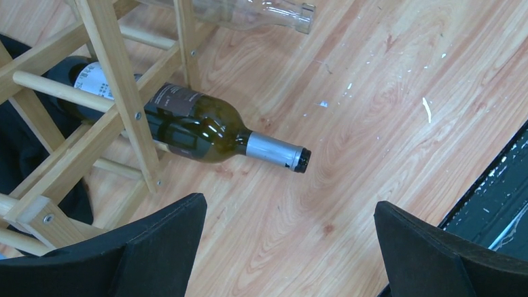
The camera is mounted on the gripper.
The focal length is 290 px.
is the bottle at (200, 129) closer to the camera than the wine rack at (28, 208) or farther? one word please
farther
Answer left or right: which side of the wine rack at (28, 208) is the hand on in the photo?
right
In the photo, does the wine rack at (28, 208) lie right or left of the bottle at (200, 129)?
left
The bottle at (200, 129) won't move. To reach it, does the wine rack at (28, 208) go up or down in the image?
up
